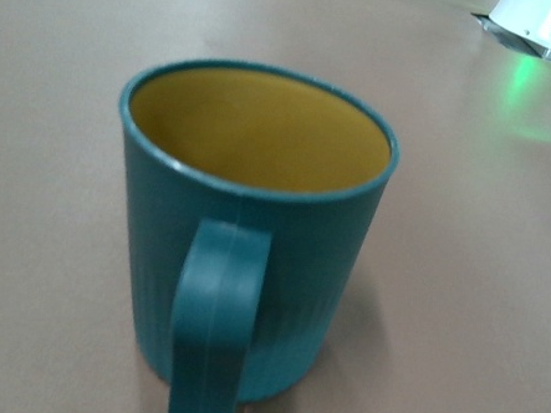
The actual distance between the handle @ (217,300) and the teal cup @ (260,167) is close to 10 centimetres.
From where the picture was taken, the teal cup is about 19 centimetres away.
Based on the photo, the length of the teal cup is estimated at 12 centimetres.
Measured across, the teal cup comes to 7 centimetres.
